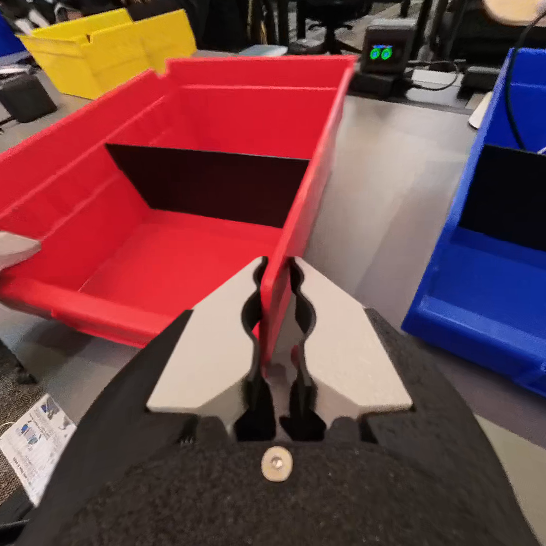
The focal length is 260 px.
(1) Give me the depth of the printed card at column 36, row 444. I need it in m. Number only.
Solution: 0.763
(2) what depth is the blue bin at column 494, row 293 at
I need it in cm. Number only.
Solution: 19.8
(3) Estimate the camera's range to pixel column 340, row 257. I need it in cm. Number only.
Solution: 23.9
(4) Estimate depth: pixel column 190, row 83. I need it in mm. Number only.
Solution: 315
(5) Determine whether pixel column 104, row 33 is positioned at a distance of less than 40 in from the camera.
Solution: yes
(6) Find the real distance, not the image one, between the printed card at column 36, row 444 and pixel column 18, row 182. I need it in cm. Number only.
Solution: 95.0
